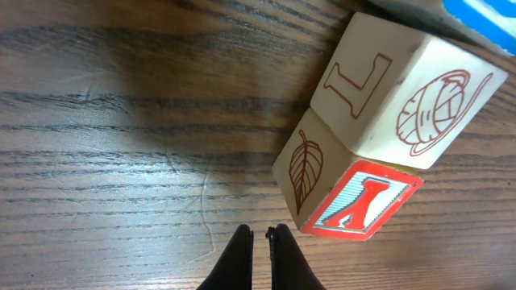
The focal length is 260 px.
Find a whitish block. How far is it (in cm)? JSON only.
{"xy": [405, 88], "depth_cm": 5.7}
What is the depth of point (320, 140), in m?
0.078
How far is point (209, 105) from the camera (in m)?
0.081
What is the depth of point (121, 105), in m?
0.075
